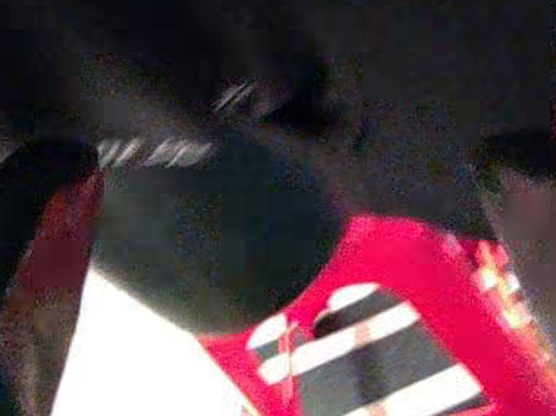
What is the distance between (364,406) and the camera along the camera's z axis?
76.4cm

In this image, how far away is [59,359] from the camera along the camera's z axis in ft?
0.25

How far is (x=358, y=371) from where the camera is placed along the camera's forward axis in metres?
0.80

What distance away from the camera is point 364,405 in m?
0.77

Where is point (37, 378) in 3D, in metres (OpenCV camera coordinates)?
(-0.028, 0.019, 0.069)

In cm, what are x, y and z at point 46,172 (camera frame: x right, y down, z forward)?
(-3.3, -0.5, 8.3)

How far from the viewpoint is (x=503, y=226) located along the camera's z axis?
0.10m

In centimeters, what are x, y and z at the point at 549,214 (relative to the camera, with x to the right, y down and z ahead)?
(3.8, 0.1, 8.3)

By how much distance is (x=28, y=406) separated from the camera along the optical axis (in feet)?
0.22

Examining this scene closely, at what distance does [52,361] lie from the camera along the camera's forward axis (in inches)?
2.87

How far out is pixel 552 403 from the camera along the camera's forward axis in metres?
0.63

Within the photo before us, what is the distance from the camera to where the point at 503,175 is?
0.310ft
